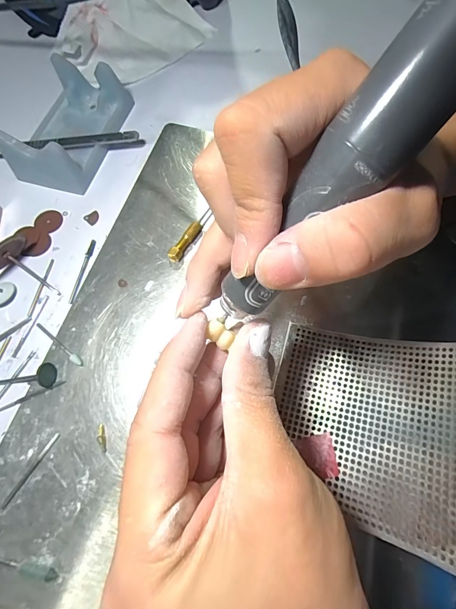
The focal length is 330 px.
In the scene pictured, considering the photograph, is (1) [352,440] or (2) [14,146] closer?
(1) [352,440]

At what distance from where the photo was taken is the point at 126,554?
10.6cm

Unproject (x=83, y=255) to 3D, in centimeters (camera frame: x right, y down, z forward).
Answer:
(-10.7, -3.8, 25.8)

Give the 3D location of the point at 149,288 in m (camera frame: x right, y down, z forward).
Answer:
(-0.055, -0.013, 0.245)

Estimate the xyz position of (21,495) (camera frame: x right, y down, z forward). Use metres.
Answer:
(-0.116, 0.107, 0.214)

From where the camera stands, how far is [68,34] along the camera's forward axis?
31.8cm

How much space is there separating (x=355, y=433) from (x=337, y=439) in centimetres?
1.1

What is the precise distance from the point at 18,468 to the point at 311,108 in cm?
24.7

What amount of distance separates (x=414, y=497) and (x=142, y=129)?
1.077 feet

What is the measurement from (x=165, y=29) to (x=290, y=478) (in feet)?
1.330

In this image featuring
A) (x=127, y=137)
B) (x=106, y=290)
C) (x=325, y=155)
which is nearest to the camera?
(x=325, y=155)

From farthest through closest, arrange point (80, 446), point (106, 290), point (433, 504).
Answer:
point (106, 290) > point (80, 446) > point (433, 504)

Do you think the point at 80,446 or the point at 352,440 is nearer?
the point at 352,440

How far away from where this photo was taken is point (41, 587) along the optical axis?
201 mm

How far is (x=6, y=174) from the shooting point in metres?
0.288

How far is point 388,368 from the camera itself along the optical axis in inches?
7.55

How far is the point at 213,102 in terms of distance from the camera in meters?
0.301

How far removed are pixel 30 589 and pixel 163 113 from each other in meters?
0.344

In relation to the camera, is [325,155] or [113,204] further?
[113,204]

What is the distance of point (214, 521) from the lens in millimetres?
114

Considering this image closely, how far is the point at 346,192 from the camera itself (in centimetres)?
9.7

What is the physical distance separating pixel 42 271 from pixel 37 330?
45 mm

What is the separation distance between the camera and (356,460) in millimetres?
186
